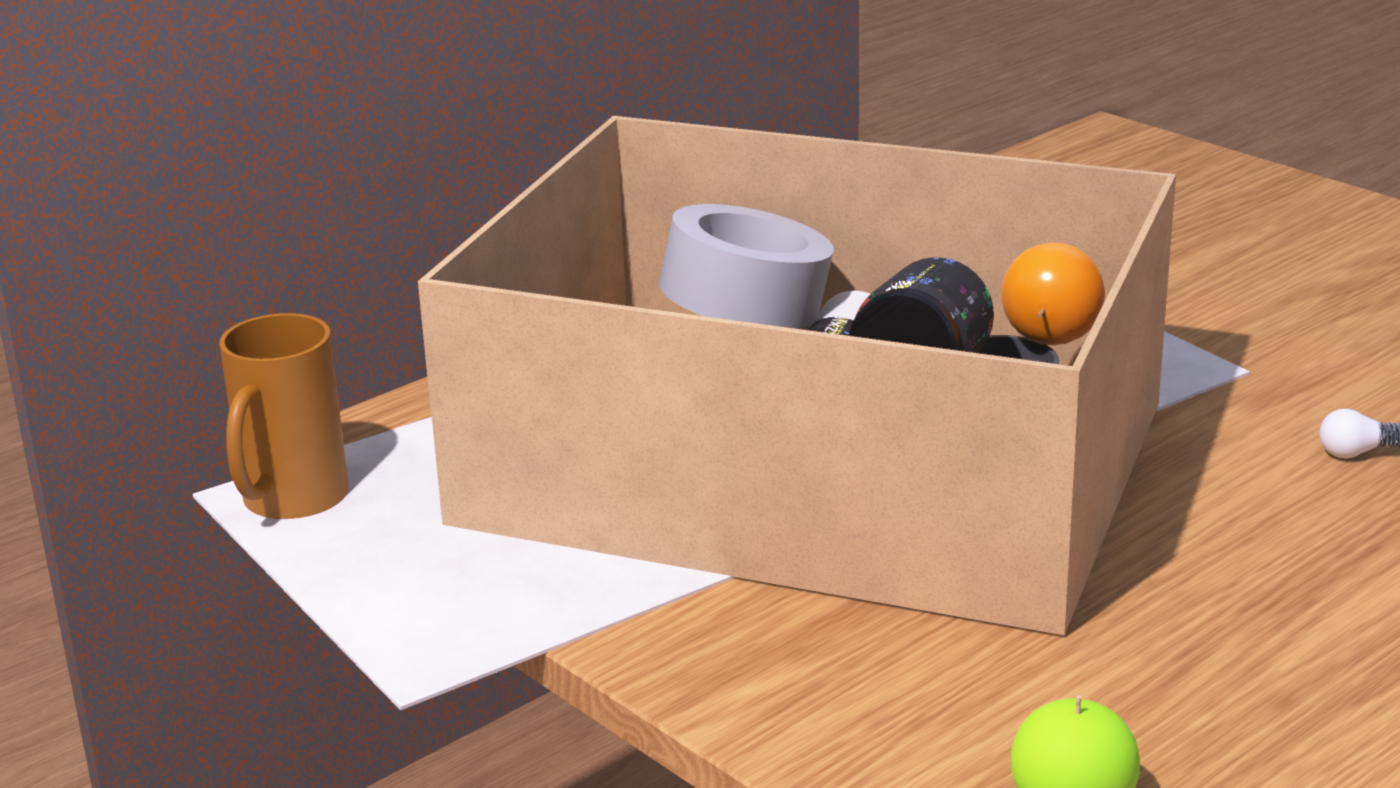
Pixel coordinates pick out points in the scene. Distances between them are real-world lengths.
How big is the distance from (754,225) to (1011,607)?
0.37m

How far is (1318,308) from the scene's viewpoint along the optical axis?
1613 mm

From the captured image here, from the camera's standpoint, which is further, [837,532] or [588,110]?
[588,110]

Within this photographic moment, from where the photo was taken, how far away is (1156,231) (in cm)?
135.3

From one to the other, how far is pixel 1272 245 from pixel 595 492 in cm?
69.0

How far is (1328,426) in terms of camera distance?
139.8 centimetres

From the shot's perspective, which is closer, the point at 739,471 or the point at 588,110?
the point at 739,471

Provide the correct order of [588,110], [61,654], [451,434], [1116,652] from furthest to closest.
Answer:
[61,654] > [588,110] > [451,434] > [1116,652]

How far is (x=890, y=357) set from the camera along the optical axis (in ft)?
3.91

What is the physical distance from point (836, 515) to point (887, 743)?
6.15 inches

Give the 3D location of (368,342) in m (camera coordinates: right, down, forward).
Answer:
(-0.298, -0.046, 1.929)

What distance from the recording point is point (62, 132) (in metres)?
1.66

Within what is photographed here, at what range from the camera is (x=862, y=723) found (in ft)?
3.83

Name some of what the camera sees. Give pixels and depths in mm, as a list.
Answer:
- bulb (1356, 433): 1390 mm

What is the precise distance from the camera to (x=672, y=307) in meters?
1.58

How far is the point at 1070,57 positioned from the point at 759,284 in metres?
2.75

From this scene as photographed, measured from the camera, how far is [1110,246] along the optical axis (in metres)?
1.44

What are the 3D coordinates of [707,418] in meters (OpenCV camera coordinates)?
(0.004, 0.014, 1.254)
